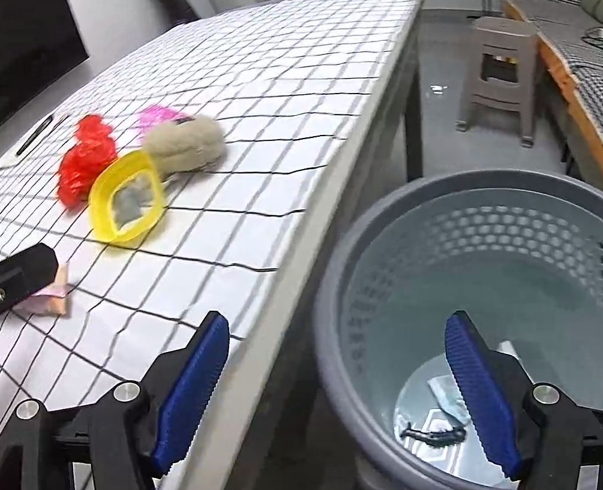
> Tell me how far it is between pixel (x=249, y=326) and pixel (x=205, y=233). (in mm)
91
> Pick the nearer of pixel (x=99, y=251) and pixel (x=293, y=270).
pixel (x=293, y=270)
> Compute the depth of pixel (x=409, y=179) in camera coordinates. (in mm)
1187
> Is the camera more than 380mm away from pixel (x=70, y=311)? Write 1 for yes and 0 for no.
0
> Tell me how far into the scene pixel (x=249, y=326) sits, measured from the camera. (in mm)
190
> Depth comparison between pixel (x=205, y=233) and pixel (x=125, y=422): which is farther?
pixel (x=205, y=233)
